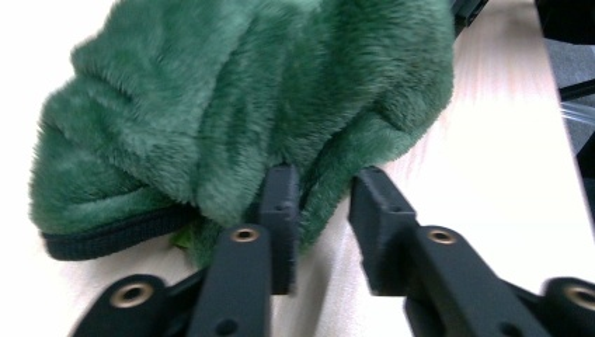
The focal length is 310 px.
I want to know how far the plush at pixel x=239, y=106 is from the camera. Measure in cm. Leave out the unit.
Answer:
10
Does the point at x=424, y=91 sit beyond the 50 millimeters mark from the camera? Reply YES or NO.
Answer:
YES
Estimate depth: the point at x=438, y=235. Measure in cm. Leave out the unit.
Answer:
7
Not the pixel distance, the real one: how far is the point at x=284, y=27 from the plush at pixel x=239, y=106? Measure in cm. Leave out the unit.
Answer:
3
